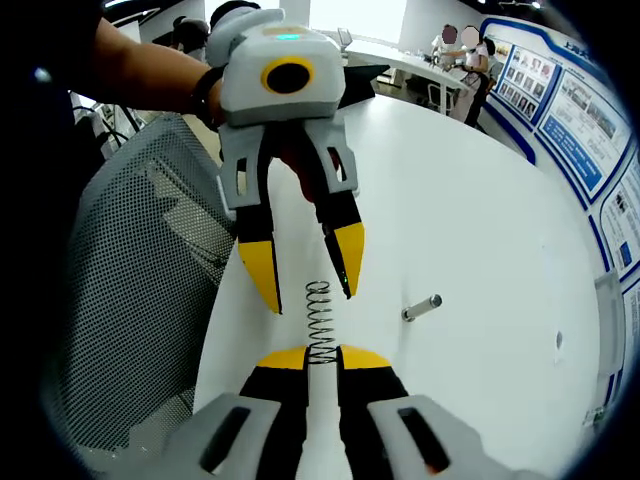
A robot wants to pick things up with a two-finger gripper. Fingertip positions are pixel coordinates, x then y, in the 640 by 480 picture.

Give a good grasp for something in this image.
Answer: [[283, 310], [353, 299]]

